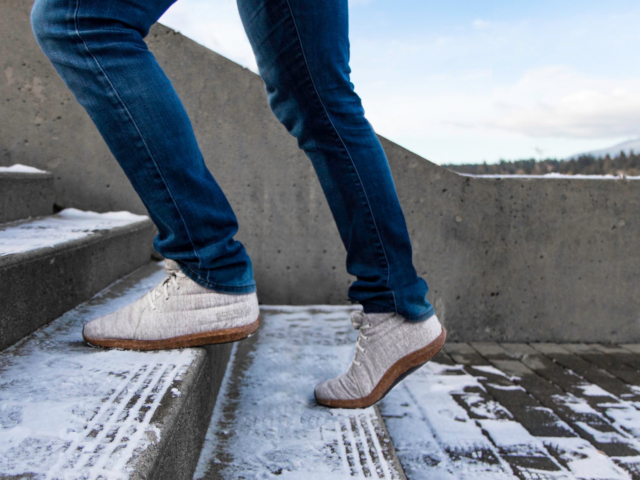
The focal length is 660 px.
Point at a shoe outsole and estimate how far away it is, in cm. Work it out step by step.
Location: (179, 341)
Edge pixels: (87, 343), (255, 330)
Apparent size = sqrt((255 - 87)**2 + (343 - 330)**2) = 169 px
Physical size ~ 27.7 cm
Depth = focal length * physical size / apparent size = 660 * 27.7 / 169 = 108.2 cm
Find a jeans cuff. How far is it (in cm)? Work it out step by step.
Location: (218, 285)
Edge pixels: (180, 270), (255, 291)
Apparent size = sqrt((255 - 180)**2 + (291 - 270)**2) = 78 px
Physical size ~ 12.4 cm
Depth = focal length * physical size / apparent size = 660 * 12.4 / 78 = 104.9 cm
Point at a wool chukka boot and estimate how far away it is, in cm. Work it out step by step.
Location: (175, 318)
Edge pixels: (82, 330), (258, 307)
Apparent size = sqrt((258 - 82)**2 + (330 - 307)**2) = 177 px
Physical size ~ 29.0 cm
Depth = focal length * physical size / apparent size = 660 * 29.0 / 177 = 108.1 cm
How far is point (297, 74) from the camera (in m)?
1.00
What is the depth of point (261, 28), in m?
1.00
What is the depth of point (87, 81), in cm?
91.8
